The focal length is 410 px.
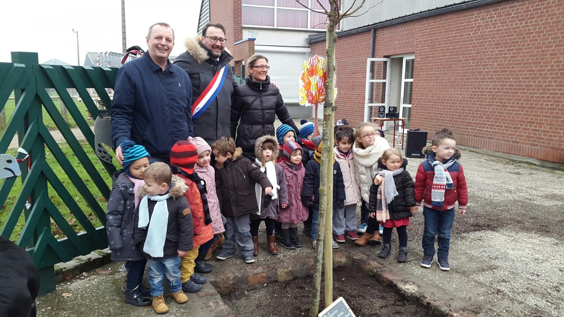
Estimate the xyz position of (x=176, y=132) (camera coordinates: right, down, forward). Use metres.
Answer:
(-0.86, -0.22, 3.37)

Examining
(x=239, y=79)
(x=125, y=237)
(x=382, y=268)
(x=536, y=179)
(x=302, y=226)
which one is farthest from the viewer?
(x=239, y=79)

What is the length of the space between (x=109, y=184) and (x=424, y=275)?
576 cm

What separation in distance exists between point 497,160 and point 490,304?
7177 mm

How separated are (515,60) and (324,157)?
27.7 ft

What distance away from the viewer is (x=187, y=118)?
141 inches

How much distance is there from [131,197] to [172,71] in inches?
42.3

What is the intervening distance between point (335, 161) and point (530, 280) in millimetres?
2049

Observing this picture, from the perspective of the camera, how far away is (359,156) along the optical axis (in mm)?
4410

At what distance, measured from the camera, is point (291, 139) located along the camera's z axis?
176 inches

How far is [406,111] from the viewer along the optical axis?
535 inches

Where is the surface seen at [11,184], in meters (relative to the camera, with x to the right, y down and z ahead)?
(-1.95, 0.19, 2.97)

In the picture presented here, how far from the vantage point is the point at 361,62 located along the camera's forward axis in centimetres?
1493

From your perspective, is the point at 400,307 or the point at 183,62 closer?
the point at 400,307

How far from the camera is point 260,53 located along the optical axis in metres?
20.0

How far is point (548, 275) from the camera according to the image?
3703 millimetres

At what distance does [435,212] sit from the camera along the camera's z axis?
153 inches

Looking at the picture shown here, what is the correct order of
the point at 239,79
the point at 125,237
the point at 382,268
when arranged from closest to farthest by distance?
the point at 125,237 < the point at 382,268 < the point at 239,79

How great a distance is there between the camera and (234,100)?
434cm

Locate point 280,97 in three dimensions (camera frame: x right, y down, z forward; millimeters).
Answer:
(-23, -694, 4672)

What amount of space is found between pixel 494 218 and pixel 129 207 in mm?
4506

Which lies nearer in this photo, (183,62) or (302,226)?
(183,62)
